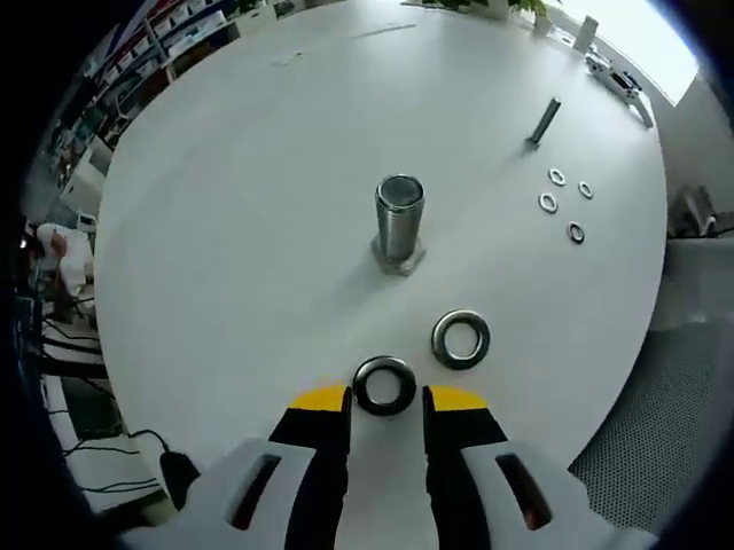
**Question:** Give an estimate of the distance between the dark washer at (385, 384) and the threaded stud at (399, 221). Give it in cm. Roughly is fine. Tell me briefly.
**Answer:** Going straight from the dark washer at (385, 384) to the threaded stud at (399, 221) covers 9 centimeters.

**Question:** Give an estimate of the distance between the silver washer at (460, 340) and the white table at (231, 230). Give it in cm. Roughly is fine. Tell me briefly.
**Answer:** Going straight from the silver washer at (460, 340) to the white table at (231, 230) covers 19 centimeters.

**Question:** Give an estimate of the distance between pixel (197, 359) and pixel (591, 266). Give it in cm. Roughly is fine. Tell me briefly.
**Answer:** Going straight from pixel (197, 359) to pixel (591, 266) covers 32 centimeters.

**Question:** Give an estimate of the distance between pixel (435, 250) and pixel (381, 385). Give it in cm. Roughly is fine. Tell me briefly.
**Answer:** Going straight from pixel (435, 250) to pixel (381, 385) covers 9 centimeters.

